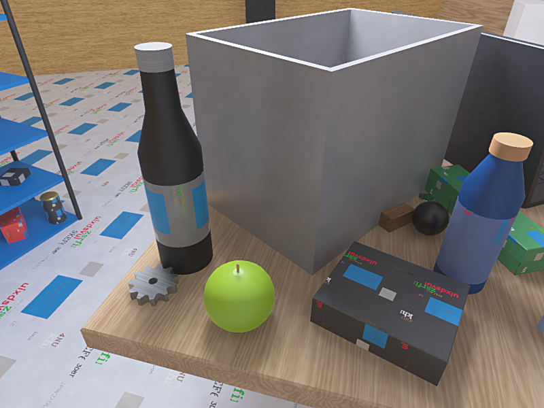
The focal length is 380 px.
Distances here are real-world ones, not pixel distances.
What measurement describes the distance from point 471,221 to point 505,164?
5.9 centimetres

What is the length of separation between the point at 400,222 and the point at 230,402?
2.355ft

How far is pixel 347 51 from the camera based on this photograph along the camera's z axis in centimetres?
60.8

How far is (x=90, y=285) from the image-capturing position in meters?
1.27

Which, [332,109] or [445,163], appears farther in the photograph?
[445,163]

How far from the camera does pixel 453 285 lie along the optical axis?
1.181ft

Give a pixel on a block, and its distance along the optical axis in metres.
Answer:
[396, 217], 0.469 metres

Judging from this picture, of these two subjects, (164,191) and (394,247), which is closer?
(164,191)

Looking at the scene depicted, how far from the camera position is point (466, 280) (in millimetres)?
386

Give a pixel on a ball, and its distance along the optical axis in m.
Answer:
[430,218], 0.449 m

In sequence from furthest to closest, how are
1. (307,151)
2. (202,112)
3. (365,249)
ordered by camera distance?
(202,112) → (365,249) → (307,151)

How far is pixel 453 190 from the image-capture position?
1.643ft

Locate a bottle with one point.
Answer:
[485,213]

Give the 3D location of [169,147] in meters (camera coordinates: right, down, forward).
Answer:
(-0.091, -0.050, 0.335)

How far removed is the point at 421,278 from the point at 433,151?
0.23 m

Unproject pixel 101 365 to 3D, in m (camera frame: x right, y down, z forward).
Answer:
(-0.463, 0.439, 1.028)

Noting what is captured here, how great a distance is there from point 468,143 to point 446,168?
76mm

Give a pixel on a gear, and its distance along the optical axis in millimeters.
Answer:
(153, 285), 389 millimeters

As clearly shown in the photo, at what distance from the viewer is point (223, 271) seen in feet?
1.11

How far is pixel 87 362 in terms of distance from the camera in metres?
1.03

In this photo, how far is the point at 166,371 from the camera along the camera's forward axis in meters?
1.01
